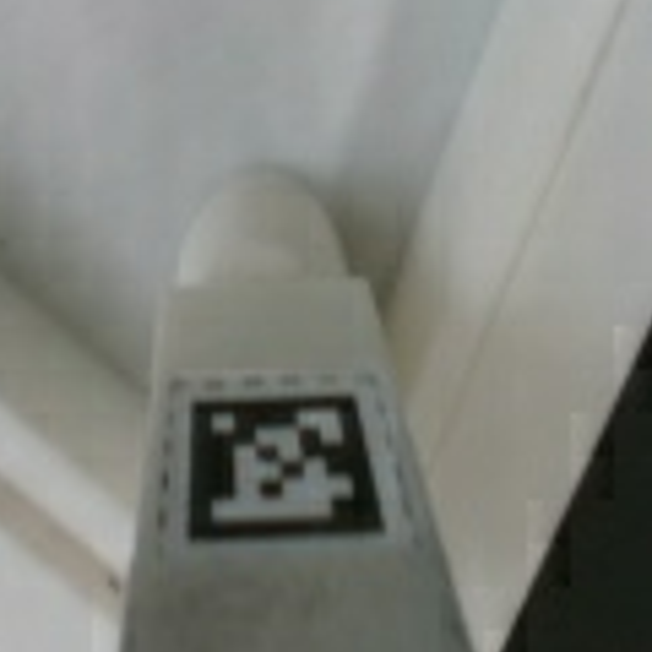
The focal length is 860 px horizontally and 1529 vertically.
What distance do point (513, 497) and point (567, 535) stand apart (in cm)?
4.0

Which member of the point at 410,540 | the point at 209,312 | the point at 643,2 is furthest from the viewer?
the point at 643,2

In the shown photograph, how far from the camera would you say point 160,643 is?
2.80 inches

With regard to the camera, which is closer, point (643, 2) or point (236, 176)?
point (643, 2)

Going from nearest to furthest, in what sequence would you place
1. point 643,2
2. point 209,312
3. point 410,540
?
point 410,540 → point 209,312 → point 643,2

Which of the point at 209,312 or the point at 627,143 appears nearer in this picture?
the point at 209,312

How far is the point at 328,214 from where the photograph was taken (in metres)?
0.156

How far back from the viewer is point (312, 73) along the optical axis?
0.493ft

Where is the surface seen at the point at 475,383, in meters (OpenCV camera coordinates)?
(0.023, 0.005, 0.137)

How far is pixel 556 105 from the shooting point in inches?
5.04

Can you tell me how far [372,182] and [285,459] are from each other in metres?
0.072

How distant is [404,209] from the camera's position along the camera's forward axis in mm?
157

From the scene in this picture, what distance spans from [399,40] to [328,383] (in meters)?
0.064

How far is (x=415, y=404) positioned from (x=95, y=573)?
0.055 m

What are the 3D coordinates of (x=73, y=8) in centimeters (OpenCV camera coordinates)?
(-4.3, -3.1, 14.4)

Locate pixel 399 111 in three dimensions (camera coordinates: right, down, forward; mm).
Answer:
(13, -21, 153)

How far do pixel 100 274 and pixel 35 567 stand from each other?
0.033 metres

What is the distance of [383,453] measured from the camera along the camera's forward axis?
0.292 ft

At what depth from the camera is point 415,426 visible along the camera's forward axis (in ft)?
0.453

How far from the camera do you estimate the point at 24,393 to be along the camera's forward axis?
13.9cm

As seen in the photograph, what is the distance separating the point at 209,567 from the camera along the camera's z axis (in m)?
0.077

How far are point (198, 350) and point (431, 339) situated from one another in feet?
0.159
